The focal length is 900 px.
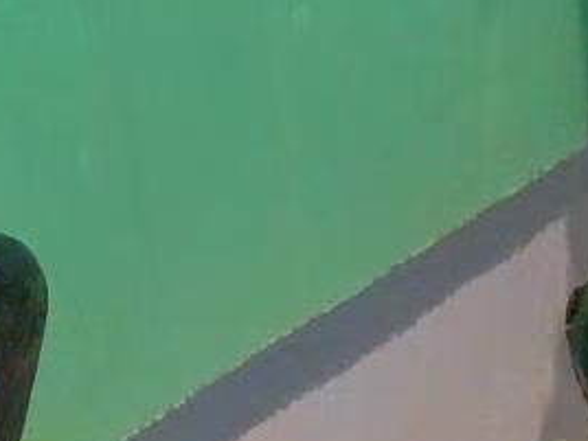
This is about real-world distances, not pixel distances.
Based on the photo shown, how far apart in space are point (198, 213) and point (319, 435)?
13.7 cm

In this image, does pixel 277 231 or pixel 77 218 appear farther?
pixel 277 231

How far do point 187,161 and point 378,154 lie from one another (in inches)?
2.57

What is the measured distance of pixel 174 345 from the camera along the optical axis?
21.6 cm

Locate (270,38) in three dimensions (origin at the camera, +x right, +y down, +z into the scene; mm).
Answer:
(-5, -40, 198)

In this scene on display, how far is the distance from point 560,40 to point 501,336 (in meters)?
0.15

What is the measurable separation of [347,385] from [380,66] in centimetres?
12.8

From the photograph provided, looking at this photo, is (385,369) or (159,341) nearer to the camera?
(159,341)

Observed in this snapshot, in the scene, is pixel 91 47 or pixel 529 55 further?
pixel 529 55

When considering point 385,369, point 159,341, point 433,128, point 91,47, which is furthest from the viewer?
point 385,369

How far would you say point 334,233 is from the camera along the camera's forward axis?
0.792 feet

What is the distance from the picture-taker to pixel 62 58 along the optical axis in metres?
0.17

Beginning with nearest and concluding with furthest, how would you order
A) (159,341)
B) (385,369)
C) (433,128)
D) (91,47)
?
(91,47)
(159,341)
(433,128)
(385,369)

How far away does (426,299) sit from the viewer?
1.060 feet

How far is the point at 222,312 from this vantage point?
0.22 m

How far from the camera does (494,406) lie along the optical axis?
41.2 centimetres

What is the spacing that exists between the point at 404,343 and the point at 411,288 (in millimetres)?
26

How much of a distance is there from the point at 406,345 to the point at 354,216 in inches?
3.89

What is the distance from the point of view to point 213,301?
21.9cm

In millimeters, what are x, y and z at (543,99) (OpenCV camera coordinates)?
(79, -38, 289)

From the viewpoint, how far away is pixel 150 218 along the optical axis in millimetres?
194

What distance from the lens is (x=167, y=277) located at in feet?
0.67

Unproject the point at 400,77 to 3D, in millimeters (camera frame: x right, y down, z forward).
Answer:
(27, -37, 234)
